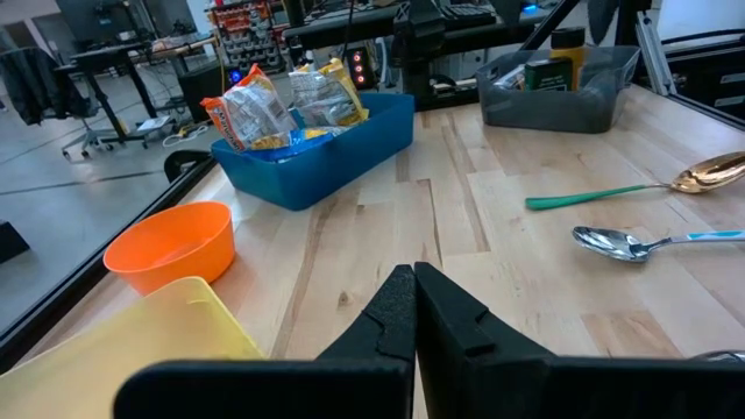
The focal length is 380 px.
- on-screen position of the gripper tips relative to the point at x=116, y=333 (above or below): above
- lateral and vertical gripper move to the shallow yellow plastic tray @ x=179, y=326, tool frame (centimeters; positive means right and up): [-14.7, -10.8]
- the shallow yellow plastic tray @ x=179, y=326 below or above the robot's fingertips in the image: below
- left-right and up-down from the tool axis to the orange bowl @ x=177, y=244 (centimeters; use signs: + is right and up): [-23.0, -11.9]
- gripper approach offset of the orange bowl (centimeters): 27.9
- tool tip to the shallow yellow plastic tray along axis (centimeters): 12.1
